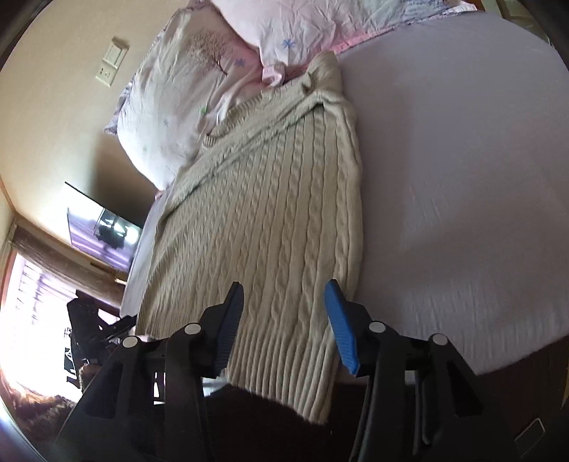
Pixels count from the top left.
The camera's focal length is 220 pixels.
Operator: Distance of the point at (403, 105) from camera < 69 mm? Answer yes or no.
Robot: No
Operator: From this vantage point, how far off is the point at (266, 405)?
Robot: 124 mm
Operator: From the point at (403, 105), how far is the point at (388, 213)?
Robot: 118 mm
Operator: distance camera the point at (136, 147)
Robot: 535 mm
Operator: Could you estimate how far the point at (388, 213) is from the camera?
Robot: 134 mm
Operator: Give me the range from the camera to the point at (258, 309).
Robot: 172 mm
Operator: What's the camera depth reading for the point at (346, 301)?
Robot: 96 mm
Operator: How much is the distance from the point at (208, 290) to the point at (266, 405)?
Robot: 145 mm
